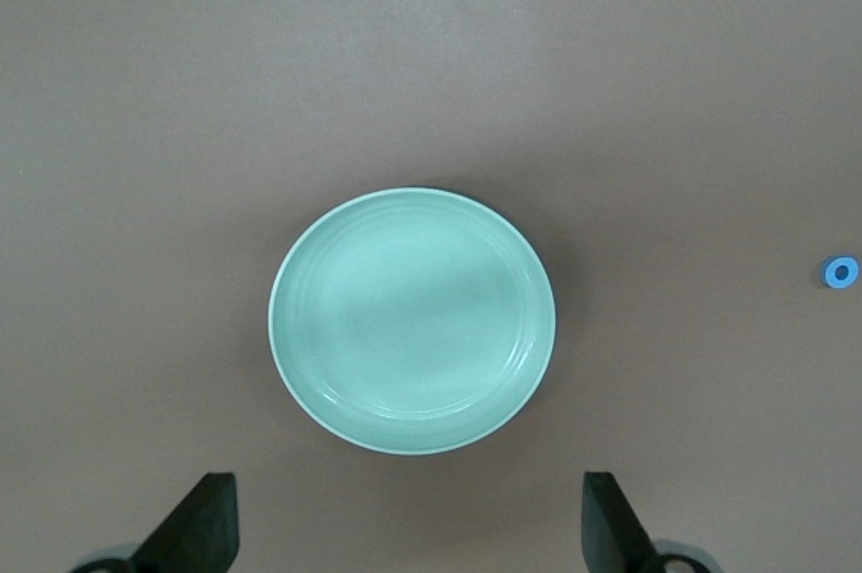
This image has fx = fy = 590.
### How far left or right of the fingertips is the green plate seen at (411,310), in centimeters? Answer in JSON. Positive means right.
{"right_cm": -1.7}

### What up/down adjustment of the end effector, in its own frame, centers it on the green plate, in centimeters? Answer in JSON. Use signs: + is up.
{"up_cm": 0.5}

### how far do the fingers have to go forward to get to the green plate
Use centimeters. Answer in JSON.
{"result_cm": 26.6}

